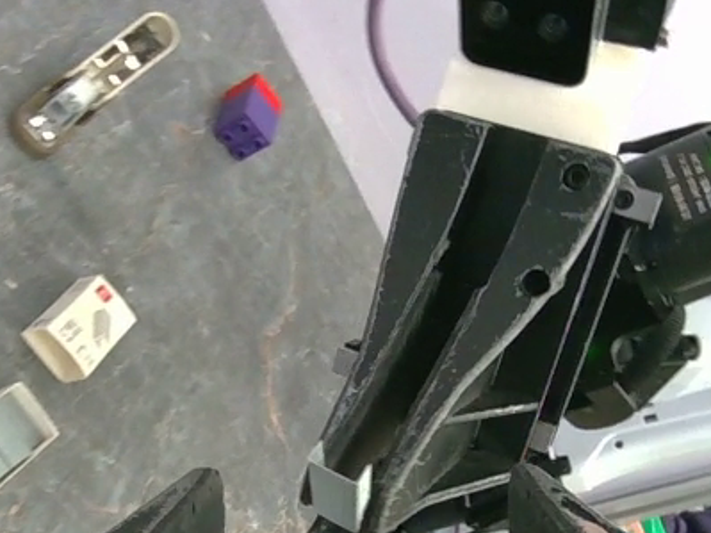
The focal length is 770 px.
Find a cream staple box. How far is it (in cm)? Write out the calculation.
Position in the image: (84, 323)
Edge pixels: (55, 303), (106, 353)
Size in pixels = sqrt((106 - 55)^2 + (353 - 303)^2) = 71 px
Actual size: about 3.3 cm
Distance from the camera = focal length * actual size / size in pixels = 770 * 3.3 / 71 = 35.8 cm
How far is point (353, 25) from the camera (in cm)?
73.6
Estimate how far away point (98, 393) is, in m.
0.389
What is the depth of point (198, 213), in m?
0.519
